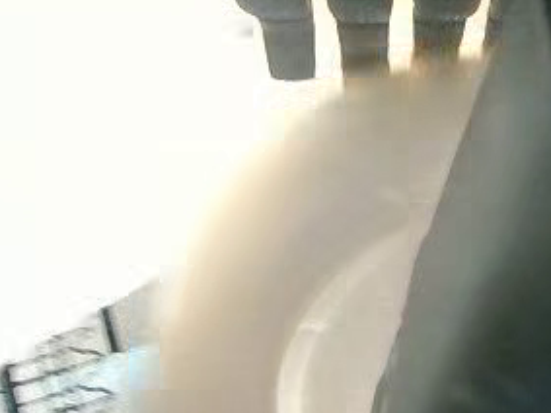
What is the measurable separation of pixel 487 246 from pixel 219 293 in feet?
0.370

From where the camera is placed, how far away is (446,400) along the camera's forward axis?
7.5cm

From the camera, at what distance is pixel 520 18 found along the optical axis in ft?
0.177

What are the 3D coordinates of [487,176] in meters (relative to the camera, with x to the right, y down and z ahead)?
(0.022, -0.003, 0.061)

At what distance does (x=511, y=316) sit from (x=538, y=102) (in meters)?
0.025

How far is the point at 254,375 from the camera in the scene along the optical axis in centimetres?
18.3

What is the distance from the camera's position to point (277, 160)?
149 mm

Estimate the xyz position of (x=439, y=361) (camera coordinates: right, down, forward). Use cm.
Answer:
(2.0, 2.0, 7.5)

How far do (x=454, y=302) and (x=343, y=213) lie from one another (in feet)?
0.289

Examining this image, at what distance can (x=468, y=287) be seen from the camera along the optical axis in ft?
0.219

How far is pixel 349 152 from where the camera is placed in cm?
14.3

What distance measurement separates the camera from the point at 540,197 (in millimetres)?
54

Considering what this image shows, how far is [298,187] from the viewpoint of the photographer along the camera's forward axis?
0.154 metres

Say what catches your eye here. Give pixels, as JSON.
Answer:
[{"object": "plate", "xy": [293, 361]}]
